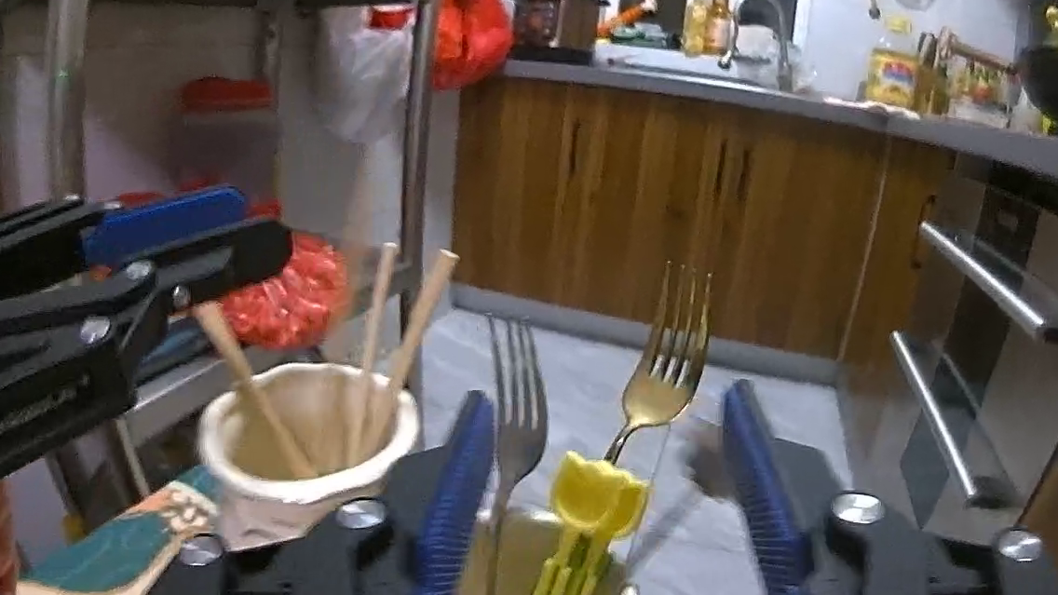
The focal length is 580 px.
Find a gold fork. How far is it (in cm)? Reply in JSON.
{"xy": [670, 366], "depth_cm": 21.2}
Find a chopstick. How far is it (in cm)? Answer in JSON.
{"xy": [266, 412], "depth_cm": 18.5}
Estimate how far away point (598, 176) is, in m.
1.553
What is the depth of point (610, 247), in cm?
160.0
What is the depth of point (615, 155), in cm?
152.8
